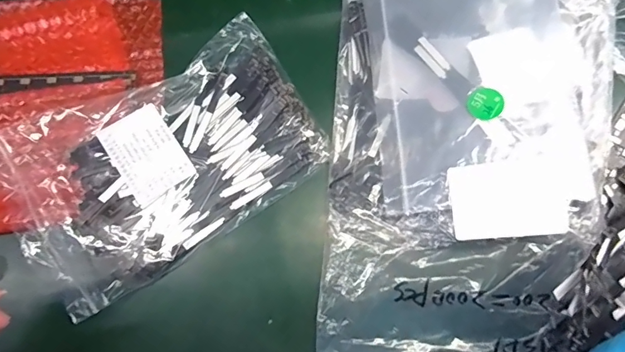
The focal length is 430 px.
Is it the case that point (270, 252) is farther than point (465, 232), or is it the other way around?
point (270, 252)

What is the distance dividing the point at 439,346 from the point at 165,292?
0.22m

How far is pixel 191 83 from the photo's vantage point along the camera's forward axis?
0.36 m

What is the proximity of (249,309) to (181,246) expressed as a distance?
0.252 feet

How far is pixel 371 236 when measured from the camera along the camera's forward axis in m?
0.34

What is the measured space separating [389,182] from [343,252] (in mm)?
65

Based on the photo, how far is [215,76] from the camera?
0.37 meters

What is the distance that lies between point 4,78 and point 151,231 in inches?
7.55

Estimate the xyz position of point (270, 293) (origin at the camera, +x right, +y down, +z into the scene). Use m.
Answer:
(-0.034, 0.096, 0.354)

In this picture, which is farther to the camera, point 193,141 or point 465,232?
point 193,141

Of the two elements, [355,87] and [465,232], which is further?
[355,87]

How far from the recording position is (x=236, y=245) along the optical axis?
13.83 inches

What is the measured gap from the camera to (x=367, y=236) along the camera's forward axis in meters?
0.34

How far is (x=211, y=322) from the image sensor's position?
0.36m

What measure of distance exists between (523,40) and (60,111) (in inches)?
14.28

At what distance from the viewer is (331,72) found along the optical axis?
0.37 m

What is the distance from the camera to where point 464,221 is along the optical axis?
30.0 centimetres

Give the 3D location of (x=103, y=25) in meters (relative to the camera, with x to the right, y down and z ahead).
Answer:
(-0.174, -0.124, 0.353)

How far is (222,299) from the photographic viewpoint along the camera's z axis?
355 millimetres

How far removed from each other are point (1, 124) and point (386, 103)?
0.30 m

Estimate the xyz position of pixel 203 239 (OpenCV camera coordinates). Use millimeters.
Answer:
(-88, 51, 348)
